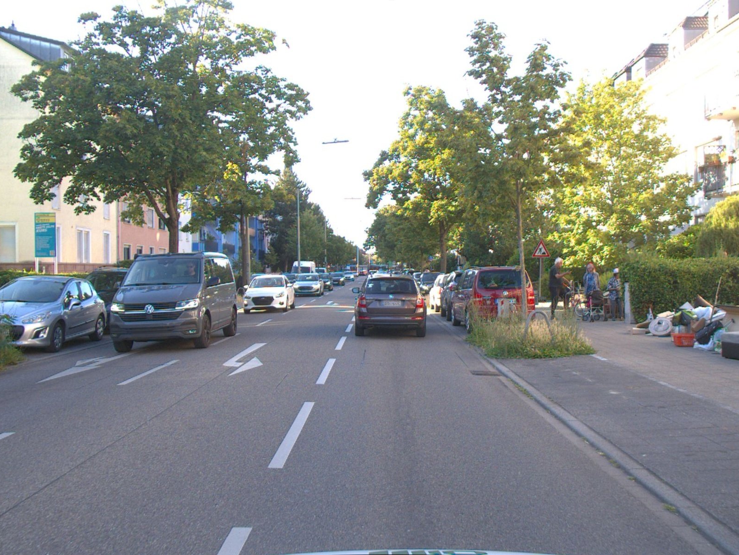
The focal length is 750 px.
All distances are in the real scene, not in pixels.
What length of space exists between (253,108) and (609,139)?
1406 centimetres

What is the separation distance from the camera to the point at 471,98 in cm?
1543

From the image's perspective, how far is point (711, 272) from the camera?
1955 centimetres

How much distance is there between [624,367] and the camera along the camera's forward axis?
1169 cm

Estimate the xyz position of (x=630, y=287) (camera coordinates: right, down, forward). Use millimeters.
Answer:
(7067, 256, 20041)

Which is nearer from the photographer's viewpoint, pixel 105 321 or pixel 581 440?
pixel 581 440

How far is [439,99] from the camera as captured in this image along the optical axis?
16.5m

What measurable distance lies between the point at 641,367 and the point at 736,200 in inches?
635

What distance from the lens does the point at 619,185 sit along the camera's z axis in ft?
94.4

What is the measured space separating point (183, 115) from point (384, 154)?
581 inches

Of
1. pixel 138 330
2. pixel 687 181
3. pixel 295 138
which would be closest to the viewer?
pixel 138 330

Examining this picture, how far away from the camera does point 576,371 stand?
11531mm

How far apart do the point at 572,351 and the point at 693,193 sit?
2340 centimetres

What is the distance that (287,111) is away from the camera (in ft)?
88.8

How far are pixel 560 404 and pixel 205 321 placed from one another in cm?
880

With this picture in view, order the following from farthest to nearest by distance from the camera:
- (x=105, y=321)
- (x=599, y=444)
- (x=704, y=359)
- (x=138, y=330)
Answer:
(x=105, y=321)
(x=138, y=330)
(x=704, y=359)
(x=599, y=444)

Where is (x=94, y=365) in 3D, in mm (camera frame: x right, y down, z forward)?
(-4803, 1454, 13157)

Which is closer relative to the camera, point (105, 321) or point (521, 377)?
point (521, 377)

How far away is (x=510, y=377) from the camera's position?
11327 mm

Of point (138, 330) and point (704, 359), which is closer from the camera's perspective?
point (704, 359)

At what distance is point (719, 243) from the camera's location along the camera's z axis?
2450 centimetres

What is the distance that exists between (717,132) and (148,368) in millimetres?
27340

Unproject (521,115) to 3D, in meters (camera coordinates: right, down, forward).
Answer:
(2.88, -2.91, 14.04)
